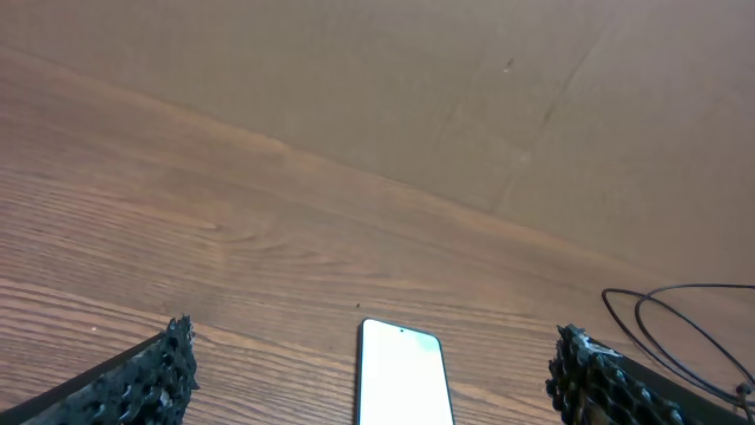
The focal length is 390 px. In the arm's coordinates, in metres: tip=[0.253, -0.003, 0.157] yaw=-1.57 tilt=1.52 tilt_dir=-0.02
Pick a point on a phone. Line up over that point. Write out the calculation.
Phone: at (402, 383)
Spot straight below the gripper: below the image
Gap right in the image ≈ 0.087 m
Gap up in the image ≈ 0.126 m
Image right, in the arm's axes = (cos(yaw), sin(yaw)) = (cos(-1.57), sin(-1.57)) = (0.001, -1.000)
Image up, in the arm's axes = (-sin(yaw), cos(yaw)) = (1.000, 0.001)
Move = gap right × image right + gap up × image up = 0.087 × (0.001, -1.000) + 0.126 × (1.000, 0.001) = (0.126, -0.087) m
New position = tip + move = (0.253, -0.003) + (0.126, -0.087) = (0.379, -0.090) m
Distance to move = √(0.126² + (-0.087)²) = 0.153 m
Lined up to begin with (within 0.02 m)? 0.153 ≥ 0.02, so no
